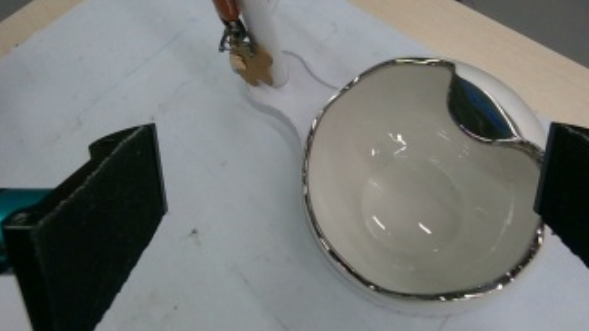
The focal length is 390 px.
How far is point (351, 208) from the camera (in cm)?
25.9
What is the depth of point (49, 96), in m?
0.376
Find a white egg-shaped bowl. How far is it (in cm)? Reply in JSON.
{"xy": [420, 183], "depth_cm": 27.2}
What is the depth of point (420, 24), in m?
0.386
